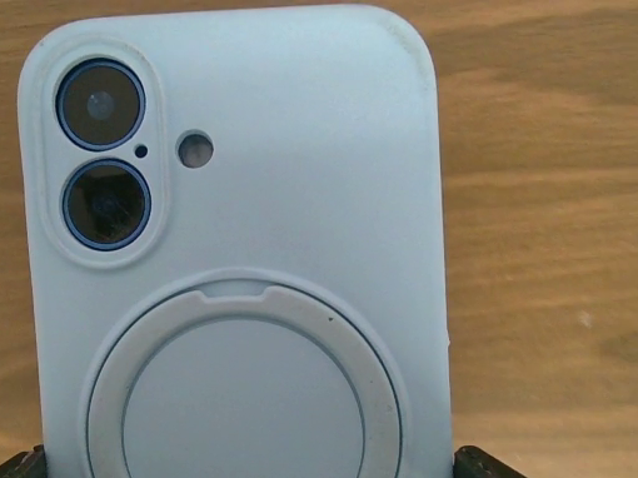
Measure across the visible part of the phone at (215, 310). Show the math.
True span ≈ 7.3 cm
Edge pixels: (35, 318), (445, 300)
Span in the image = √((445 − 35)² + (318 − 300)²) = 410 px
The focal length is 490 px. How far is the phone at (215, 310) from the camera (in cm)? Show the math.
Distance from the camera = focal length × true span / span in the image = 490 × 7.3 / 410 = 8.7 cm
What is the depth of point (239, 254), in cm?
8.5
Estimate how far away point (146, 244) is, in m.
0.085
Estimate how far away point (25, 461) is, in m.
0.082
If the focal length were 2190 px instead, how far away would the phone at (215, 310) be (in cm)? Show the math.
Distance from the camera = focal length × true span / span in the image = 2190 × 7.3 / 410 = 39.0 cm
